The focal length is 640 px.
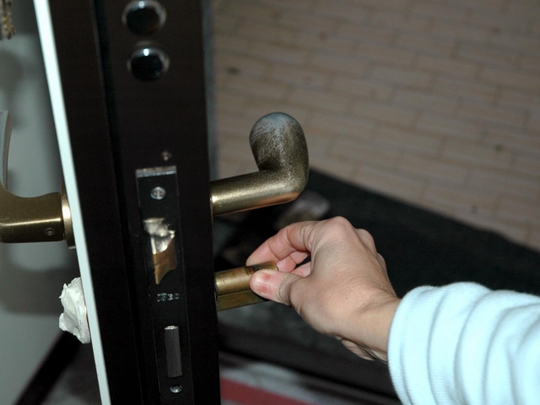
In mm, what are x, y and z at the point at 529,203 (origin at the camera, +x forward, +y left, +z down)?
(1874, -760, 4)

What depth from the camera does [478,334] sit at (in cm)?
49

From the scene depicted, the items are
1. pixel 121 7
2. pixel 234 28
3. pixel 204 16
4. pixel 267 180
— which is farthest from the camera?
pixel 234 28

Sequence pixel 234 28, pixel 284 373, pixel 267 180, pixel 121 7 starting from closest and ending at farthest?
1. pixel 121 7
2. pixel 267 180
3. pixel 284 373
4. pixel 234 28

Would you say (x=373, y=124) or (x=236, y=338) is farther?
(x=373, y=124)

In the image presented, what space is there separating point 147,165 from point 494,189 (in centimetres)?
168

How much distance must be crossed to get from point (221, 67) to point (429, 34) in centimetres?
81

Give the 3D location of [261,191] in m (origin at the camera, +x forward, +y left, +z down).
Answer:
(0.48, 0.01, -0.01)

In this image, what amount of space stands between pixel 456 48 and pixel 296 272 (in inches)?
75.1

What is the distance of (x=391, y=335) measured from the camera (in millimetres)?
518

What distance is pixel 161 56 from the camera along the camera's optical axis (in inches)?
14.4

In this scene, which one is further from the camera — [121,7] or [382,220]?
[382,220]

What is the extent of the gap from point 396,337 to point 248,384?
0.99 metres

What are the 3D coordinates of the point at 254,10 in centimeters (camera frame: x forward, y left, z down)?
(250, 6, -75)

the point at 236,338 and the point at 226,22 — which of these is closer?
the point at 236,338

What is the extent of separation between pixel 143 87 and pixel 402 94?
6.25 feet

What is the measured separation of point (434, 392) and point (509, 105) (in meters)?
1.84

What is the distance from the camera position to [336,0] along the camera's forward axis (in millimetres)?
2566

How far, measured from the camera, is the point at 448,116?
2.11m

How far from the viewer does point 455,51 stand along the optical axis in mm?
2352

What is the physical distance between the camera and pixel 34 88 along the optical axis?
3.35ft

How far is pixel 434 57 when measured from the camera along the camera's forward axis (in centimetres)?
232

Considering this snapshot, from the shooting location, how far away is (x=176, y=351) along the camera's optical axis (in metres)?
0.50
